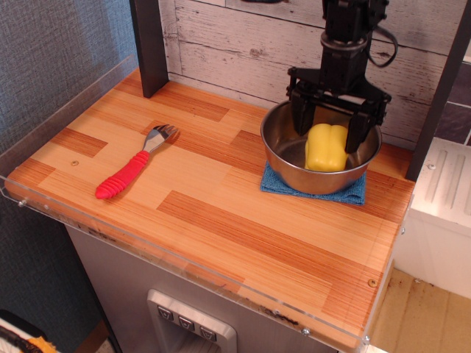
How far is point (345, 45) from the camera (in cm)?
38.0
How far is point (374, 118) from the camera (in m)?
0.415
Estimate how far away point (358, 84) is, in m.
0.419
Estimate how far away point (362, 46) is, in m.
0.380
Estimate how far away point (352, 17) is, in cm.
36.3
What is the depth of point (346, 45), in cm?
38.1
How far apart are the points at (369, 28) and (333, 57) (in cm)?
3.9
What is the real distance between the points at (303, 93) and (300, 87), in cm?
0.7
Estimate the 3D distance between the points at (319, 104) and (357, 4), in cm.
10.7
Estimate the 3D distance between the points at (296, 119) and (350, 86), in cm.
6.7
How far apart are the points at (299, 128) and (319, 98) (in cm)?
3.9
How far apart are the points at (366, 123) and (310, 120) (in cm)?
7.5
